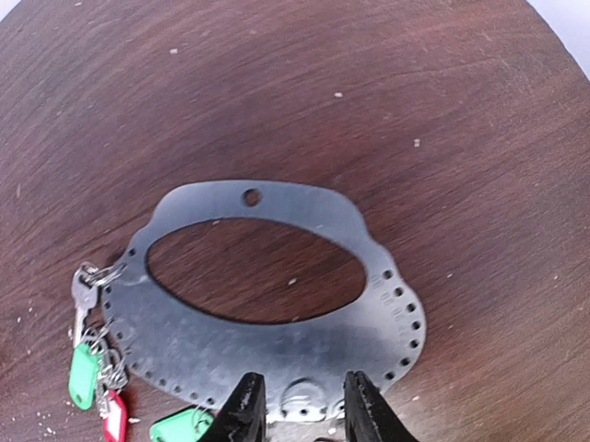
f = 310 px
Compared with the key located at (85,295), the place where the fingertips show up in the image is lower.
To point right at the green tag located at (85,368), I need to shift 132 mm left and 56 mm down.
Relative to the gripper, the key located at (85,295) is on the left.
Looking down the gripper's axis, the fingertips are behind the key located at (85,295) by 62 mm.
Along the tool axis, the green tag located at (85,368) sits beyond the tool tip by 34 mm.
